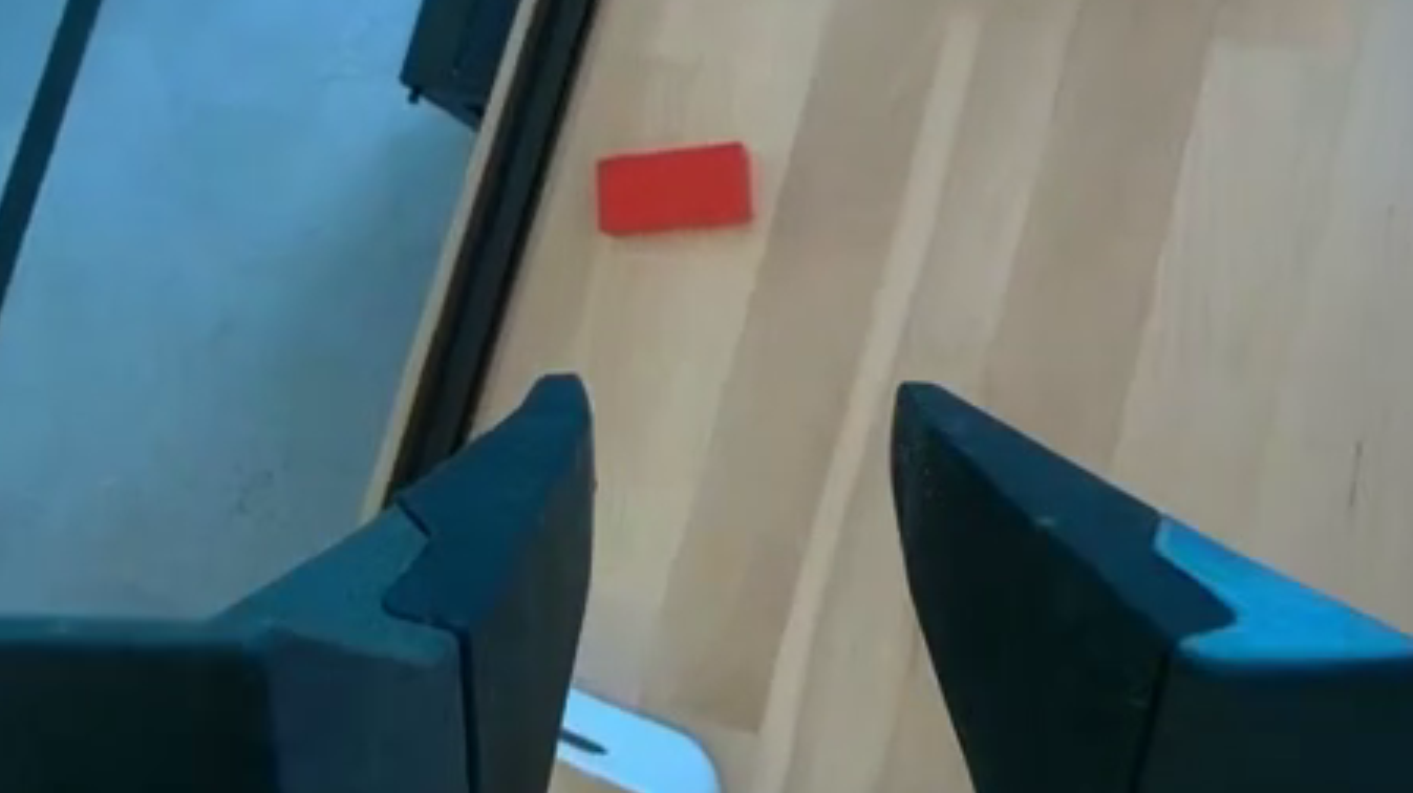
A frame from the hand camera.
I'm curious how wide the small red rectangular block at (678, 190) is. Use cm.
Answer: 3.2 centimeters, roughly.
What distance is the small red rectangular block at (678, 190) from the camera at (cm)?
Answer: Looks like 40.6 centimeters.
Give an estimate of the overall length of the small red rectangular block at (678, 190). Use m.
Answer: Approximately 0.061 meters.
